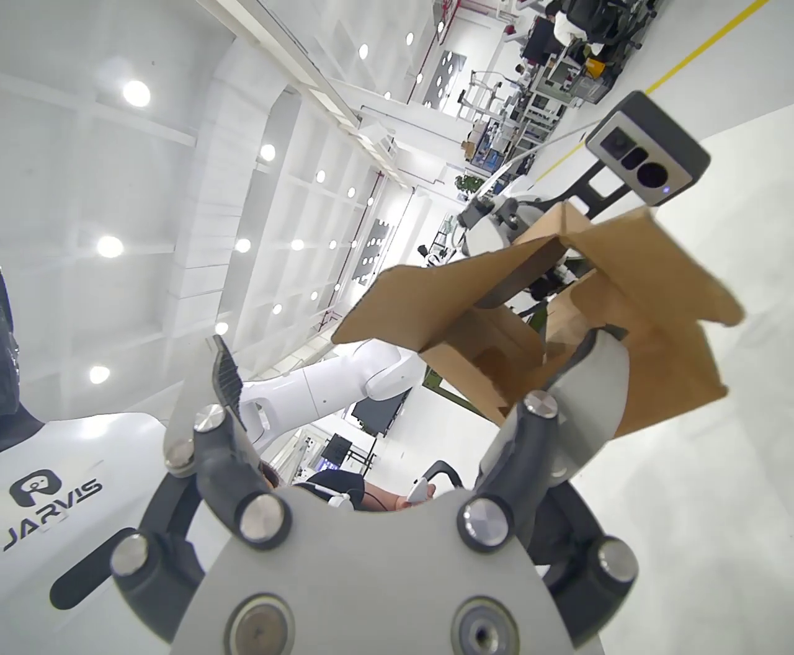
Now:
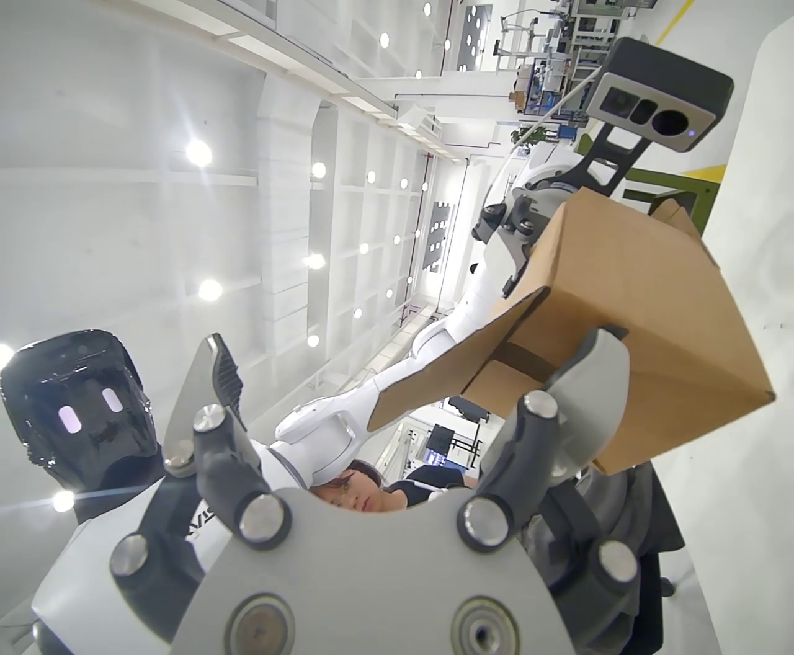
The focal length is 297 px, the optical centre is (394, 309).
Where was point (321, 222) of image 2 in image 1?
[257, 206]
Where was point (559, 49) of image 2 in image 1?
[512, 117]
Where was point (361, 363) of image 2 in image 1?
[270, 361]
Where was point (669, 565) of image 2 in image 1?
hidden
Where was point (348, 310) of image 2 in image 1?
[267, 303]
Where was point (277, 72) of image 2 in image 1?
[248, 39]
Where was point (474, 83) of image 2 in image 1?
[434, 121]
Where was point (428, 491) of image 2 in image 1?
[329, 495]
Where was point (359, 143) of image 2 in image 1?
[316, 139]
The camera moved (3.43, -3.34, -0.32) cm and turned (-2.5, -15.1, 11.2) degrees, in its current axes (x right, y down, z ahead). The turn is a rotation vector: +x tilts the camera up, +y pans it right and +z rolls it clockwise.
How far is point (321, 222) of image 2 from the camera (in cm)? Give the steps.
In image 1: (257, 206)
Lens distortion: small
Corrected for the turn = (257, 206) rotated by (2.5, 15.1, -11.2) degrees = (325, 220)
Shift in x = 325 - 321 = 4 px, too small to triangulate
Estimated depth: about 464.3 cm
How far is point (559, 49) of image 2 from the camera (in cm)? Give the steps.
In image 1: (512, 117)
Lens distortion: too large to triangulate
Estimated depth: about 270.7 cm
